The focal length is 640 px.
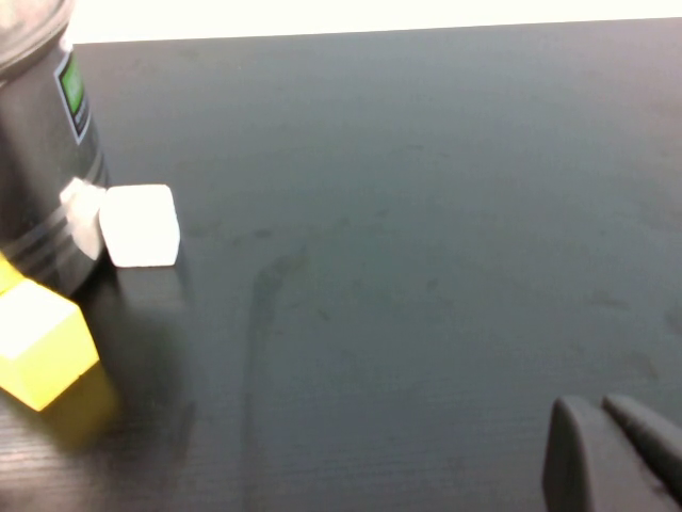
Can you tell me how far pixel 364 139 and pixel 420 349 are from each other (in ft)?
0.611

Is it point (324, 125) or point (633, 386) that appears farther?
point (324, 125)

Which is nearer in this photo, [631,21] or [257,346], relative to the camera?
[257,346]

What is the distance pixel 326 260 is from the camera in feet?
1.175

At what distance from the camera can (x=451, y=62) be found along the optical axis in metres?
0.535

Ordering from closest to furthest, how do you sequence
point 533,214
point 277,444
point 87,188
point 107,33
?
1. point 277,444
2. point 87,188
3. point 533,214
4. point 107,33

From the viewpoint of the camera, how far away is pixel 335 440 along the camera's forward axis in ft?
0.916

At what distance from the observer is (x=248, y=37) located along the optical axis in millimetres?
555

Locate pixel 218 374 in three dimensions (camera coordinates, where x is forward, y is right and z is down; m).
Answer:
(0.301, -0.053, 0.052)

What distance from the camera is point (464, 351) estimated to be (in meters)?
0.316

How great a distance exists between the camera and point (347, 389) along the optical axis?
11.72 inches

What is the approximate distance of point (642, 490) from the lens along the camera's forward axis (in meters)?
0.086

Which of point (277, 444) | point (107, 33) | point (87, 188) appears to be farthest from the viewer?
point (107, 33)

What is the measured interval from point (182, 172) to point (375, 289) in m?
0.156

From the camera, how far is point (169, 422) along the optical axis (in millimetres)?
283

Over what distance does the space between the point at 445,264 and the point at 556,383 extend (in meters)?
0.090

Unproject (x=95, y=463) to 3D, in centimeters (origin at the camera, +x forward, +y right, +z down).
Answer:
(26.9, -9.8, 8.3)

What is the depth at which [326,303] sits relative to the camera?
0.336 m

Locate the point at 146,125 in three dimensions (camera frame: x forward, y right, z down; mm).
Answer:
(449, -129, -96)

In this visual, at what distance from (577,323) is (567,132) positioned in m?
0.186

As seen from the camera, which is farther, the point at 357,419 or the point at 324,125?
the point at 324,125

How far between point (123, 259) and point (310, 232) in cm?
10.6

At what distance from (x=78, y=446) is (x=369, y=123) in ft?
0.962
